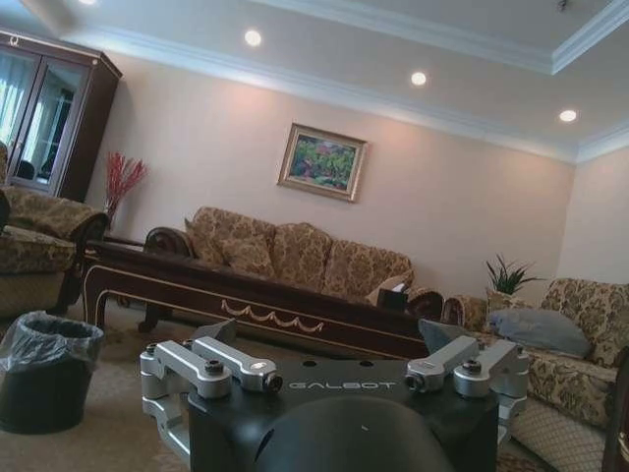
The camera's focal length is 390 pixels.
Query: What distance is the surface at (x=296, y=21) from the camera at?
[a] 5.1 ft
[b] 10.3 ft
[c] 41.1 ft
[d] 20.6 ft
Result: b
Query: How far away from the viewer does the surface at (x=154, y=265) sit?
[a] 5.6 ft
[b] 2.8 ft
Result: a
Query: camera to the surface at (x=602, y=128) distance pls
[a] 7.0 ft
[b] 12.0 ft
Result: b
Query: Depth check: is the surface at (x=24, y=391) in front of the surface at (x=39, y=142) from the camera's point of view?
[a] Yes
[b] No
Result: a
